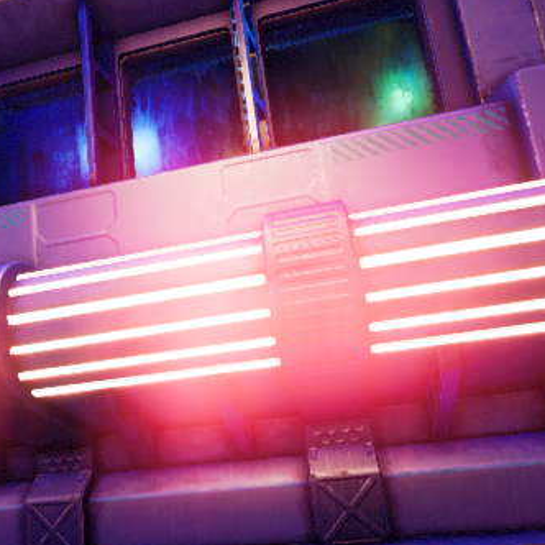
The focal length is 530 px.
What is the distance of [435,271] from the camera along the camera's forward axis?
2.50m

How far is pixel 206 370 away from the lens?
2679mm

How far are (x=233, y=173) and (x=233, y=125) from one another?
1038 millimetres

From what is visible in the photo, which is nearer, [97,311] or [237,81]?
[97,311]

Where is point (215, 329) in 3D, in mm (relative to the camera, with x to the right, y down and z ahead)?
(-291, 287, 2574)

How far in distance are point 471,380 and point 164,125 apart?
2964mm

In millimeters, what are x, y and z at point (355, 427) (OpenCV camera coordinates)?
(491, 957, 3223)

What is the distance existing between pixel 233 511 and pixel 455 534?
125 cm

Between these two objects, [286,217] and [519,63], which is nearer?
[286,217]

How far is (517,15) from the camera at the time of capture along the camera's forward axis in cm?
383

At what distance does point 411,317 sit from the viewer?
2523 mm

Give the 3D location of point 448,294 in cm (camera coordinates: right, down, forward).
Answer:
(79, 11, 249)

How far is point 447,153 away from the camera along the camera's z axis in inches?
126

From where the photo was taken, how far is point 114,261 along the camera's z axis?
9.12ft

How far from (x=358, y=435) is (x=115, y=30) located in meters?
3.62

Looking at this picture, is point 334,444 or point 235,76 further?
point 235,76

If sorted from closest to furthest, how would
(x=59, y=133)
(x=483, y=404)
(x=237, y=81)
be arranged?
(x=483, y=404) → (x=237, y=81) → (x=59, y=133)

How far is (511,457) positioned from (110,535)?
8.00 feet

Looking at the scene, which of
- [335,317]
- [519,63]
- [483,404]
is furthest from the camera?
[519,63]

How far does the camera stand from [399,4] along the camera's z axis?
4303mm

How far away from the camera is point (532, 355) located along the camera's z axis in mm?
2863

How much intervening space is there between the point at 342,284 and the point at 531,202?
914 millimetres

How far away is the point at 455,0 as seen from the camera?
3952 millimetres
